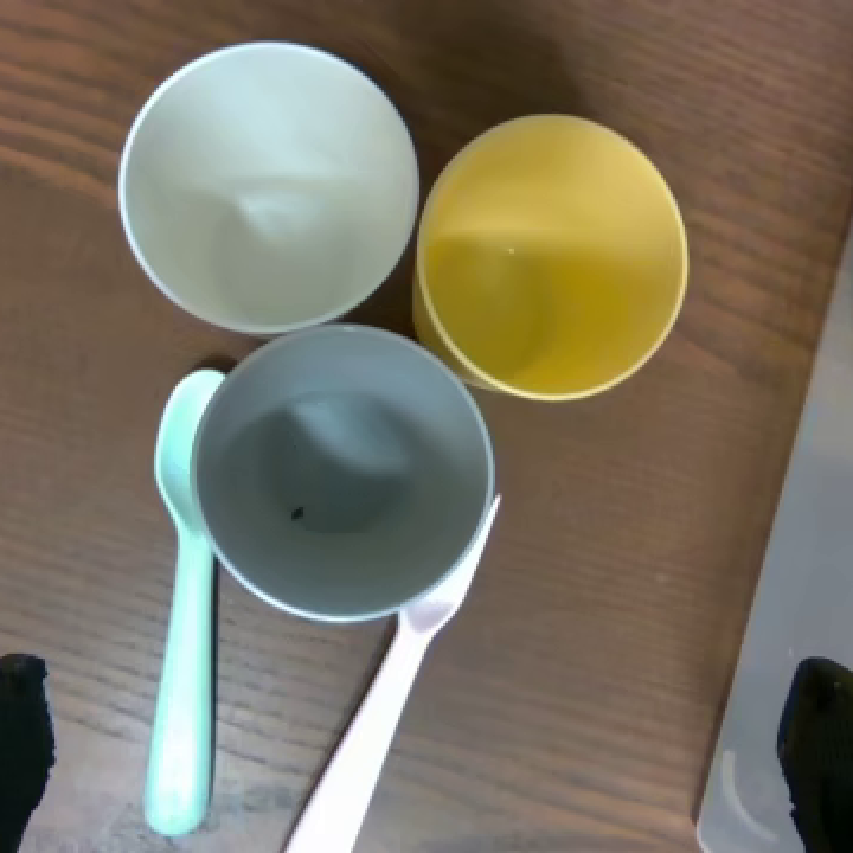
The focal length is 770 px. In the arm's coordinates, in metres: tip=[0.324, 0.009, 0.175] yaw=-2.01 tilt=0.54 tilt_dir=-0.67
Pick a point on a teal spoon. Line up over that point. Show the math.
Teal spoon: at (176, 785)
Going straight down, the gripper lands at: (340, 572)
Error right in the picture ≈ -0.052 m
Error up in the picture ≈ -0.080 m
Picture right, in the arm's axes = (cos(yaw), sin(yaw)) = (cos(-2.01), sin(-2.01)) = (-0.425, -0.905)
Picture up, in the arm's axes = (-sin(yaw), cos(yaw)) = (0.905, -0.425)
Move = error right * picture right + error up * picture up = -0.052 * (-0.425, -0.905) + (-0.080) * (0.905, -0.425) = (-0.050, 0.081) m
Goal = tip + move = (0.324, 0.009) + (-0.050, 0.081) = (0.274, 0.090) m
Distance to move = sqrt((-0.050)^2 + 0.081^2) = 0.095 m
Lined up already (within 0.02 m)? 0.095 >= 0.02, so no
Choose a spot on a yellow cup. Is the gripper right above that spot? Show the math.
Yellow cup: at (550, 245)
Going straight down, the gripper lands at: (340, 572)
Error right in the picture ≈ 0.076 m
Error up in the picture ≈ 0.112 m
Picture right, in the arm's axes = (cos(yaw), sin(yaw)) = (cos(-2.01), sin(-2.01)) = (-0.425, -0.905)
Picture up, in the arm's axes = (-sin(yaw), cos(yaw)) = (0.905, -0.425)
Move = error right * picture right + error up * picture up = 0.076 * (-0.425, -0.905) + 0.112 * (0.905, -0.425) = (0.069, -0.116) m
Goal = tip + move = (0.324, 0.009) + (0.069, -0.116) = (0.393, -0.107) m
Distance to move = sqrt(0.069^2 + (-0.116)^2) = 0.135 m
Lined up (within 0.02 m)? 0.135 >= 0.02, so no
